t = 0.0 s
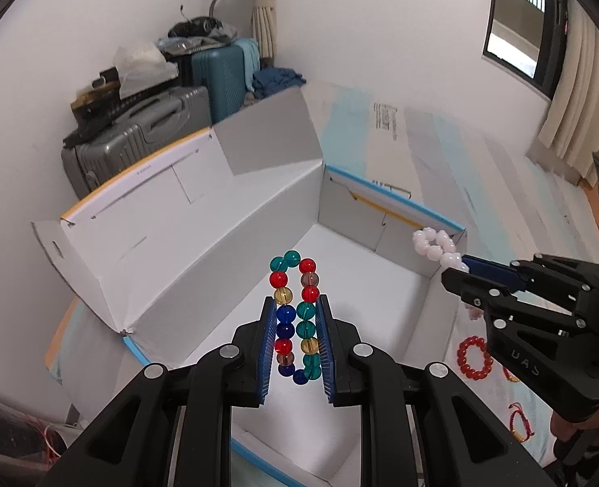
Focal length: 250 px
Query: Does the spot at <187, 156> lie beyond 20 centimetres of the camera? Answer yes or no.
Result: Yes.
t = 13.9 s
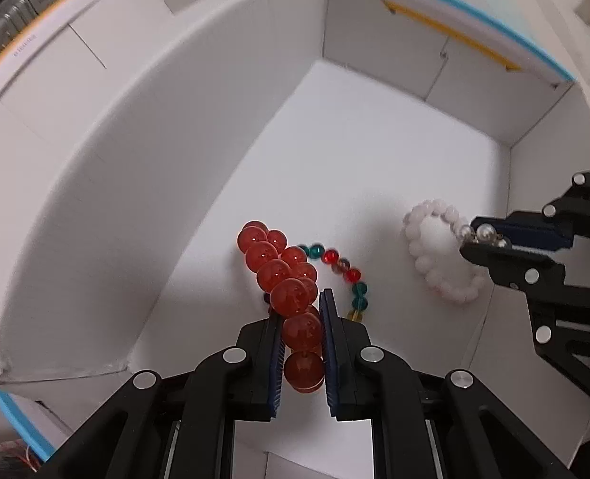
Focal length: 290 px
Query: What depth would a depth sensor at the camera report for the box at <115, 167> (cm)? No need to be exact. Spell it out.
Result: Ten centimetres.
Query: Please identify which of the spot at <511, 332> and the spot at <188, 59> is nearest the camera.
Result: The spot at <188, 59>.
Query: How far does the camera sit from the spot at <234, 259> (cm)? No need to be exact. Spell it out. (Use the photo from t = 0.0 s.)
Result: Twenty-seven centimetres.
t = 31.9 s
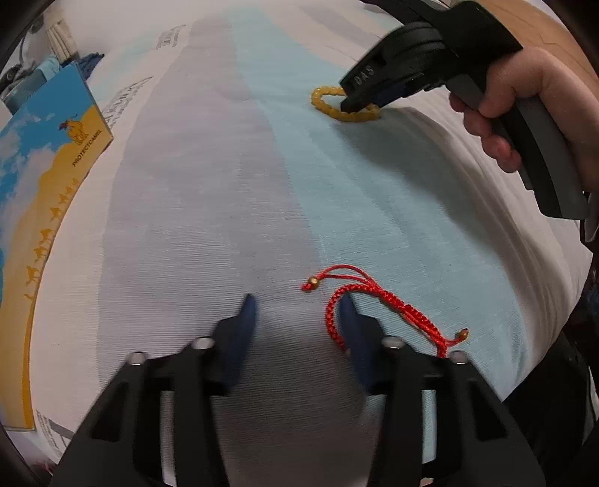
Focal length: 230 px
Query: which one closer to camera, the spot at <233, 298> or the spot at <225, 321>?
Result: The spot at <225, 321>.
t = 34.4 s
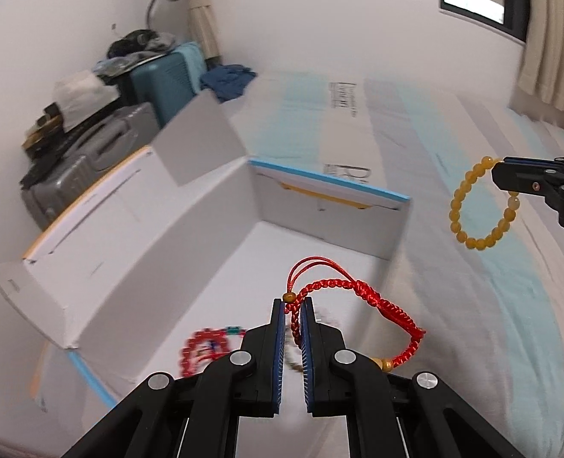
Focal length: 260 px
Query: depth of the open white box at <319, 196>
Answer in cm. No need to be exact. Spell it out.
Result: Thirty-four centimetres.
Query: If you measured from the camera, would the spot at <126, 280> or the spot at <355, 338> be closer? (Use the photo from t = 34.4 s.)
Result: The spot at <126, 280>.
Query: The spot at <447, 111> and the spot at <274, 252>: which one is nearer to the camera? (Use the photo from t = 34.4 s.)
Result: The spot at <274, 252>.
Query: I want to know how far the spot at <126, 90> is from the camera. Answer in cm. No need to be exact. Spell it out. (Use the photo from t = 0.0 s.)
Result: Forty-three centimetres.
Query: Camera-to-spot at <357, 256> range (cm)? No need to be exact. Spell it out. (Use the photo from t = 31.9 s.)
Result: Thirteen centimetres.
